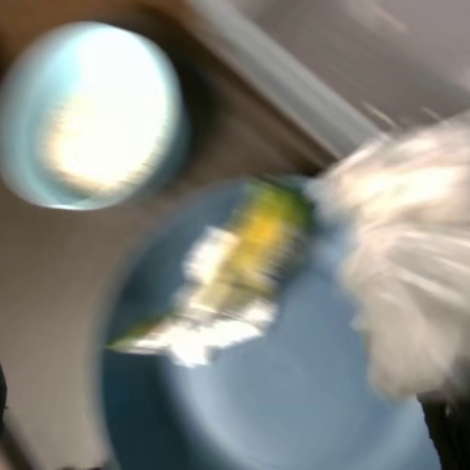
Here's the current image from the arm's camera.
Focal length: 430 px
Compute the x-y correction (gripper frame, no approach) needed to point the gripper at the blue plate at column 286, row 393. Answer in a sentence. Adjust 2 in to the right and 5 in down.
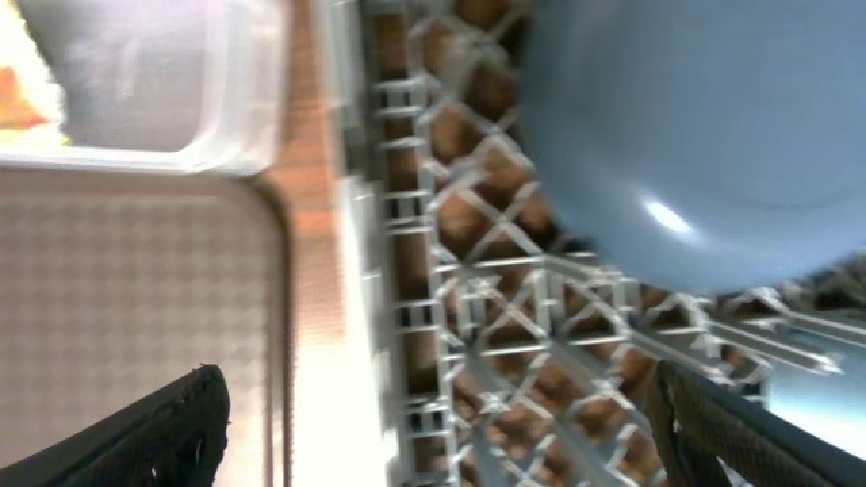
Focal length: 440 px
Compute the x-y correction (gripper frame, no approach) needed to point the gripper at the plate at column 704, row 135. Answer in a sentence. Adjust 4 in to the right and 1 in up.
